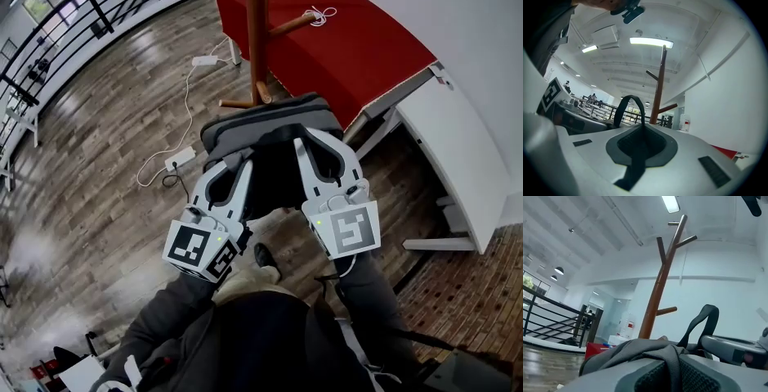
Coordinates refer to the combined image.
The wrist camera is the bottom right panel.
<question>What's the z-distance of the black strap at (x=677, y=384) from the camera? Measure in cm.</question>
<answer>I'd say 7.5cm.</answer>
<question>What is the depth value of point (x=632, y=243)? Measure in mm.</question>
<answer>It's 3388mm away.</answer>
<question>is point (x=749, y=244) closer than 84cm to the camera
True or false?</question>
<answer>False</answer>
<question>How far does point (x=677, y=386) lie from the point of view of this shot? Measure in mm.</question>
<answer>Maybe 74mm.</answer>
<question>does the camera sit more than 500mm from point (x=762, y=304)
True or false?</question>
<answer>True</answer>
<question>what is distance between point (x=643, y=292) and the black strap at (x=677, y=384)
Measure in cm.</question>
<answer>Just about 208.5cm.</answer>
